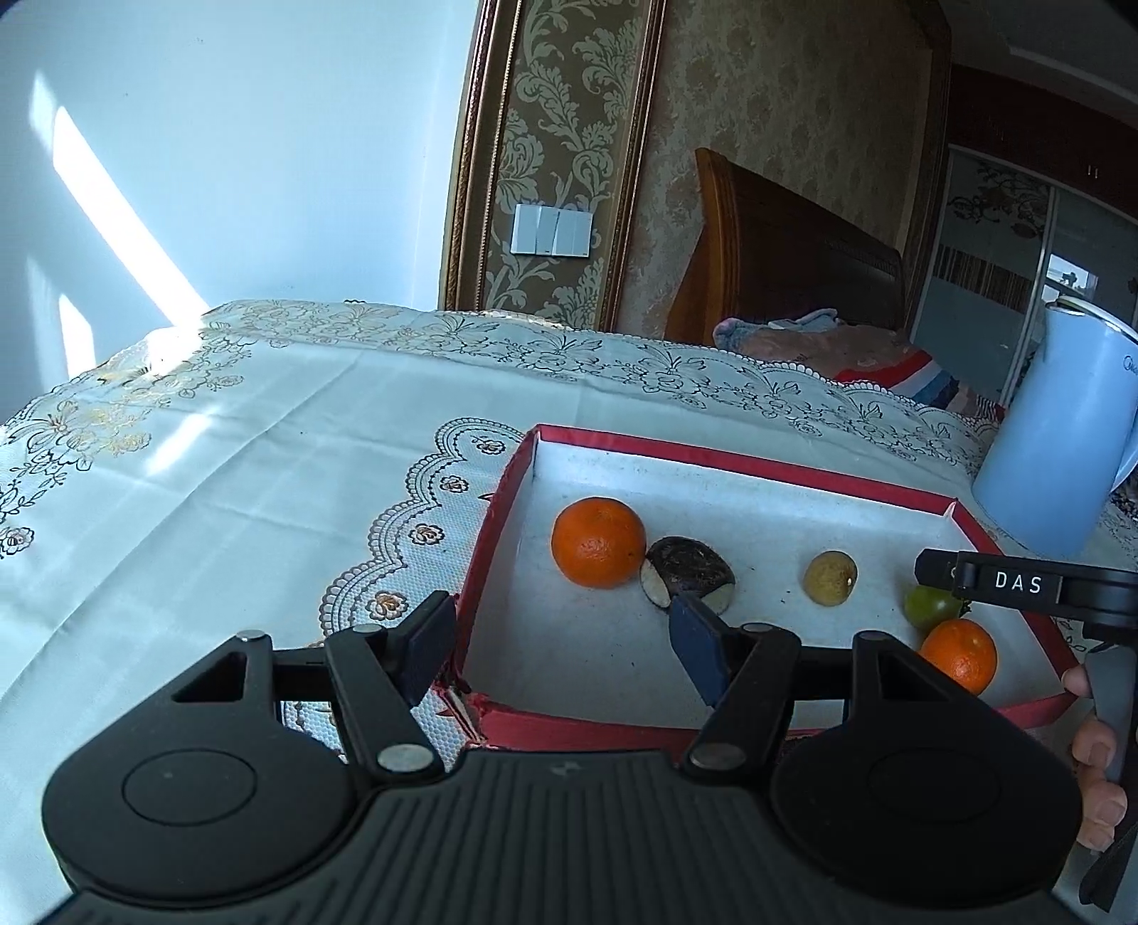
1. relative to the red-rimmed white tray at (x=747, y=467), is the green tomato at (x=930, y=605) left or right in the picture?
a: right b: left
a: right
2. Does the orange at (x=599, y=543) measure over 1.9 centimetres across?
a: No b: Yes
b: Yes
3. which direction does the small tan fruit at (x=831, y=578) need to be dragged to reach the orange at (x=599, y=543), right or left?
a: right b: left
b: left
